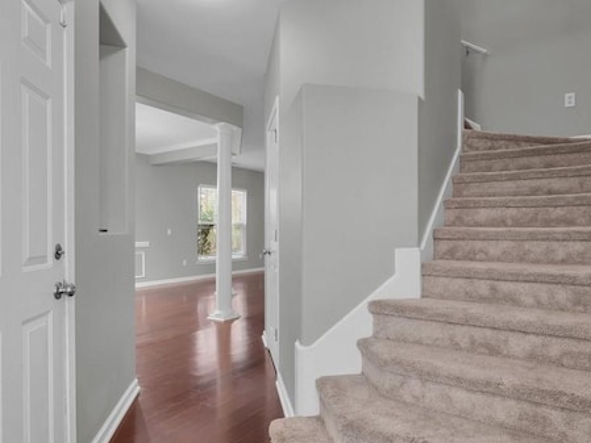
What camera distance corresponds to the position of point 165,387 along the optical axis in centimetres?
273

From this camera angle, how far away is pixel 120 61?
2486 mm

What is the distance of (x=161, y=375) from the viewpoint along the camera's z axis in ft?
9.67

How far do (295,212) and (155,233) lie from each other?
19.8 feet

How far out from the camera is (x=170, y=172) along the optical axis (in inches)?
307

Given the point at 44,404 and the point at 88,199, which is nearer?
the point at 44,404

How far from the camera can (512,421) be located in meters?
1.30

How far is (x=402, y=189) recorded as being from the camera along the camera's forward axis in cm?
204

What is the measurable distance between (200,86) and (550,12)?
11.8 ft

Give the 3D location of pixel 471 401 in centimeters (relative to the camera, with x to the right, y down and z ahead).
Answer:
(64, 65, 137)

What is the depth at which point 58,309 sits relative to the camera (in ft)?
5.23

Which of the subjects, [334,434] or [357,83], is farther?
[357,83]

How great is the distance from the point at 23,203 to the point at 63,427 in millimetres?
939

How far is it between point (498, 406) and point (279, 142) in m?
2.05

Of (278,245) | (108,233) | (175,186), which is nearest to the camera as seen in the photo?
(108,233)

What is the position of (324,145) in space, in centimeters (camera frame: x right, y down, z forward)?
(15, -39, 200)

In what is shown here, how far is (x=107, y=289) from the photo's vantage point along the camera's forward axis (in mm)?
2145

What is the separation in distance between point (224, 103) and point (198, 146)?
236 centimetres

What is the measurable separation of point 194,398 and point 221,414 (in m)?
0.31

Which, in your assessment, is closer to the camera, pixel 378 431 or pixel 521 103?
pixel 378 431

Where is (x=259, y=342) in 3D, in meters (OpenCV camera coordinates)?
(-0.33, 1.17, 3.77)

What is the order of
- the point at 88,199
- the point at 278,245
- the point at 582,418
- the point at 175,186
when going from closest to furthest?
1. the point at 582,418
2. the point at 88,199
3. the point at 278,245
4. the point at 175,186

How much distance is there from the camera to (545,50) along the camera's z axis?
381cm
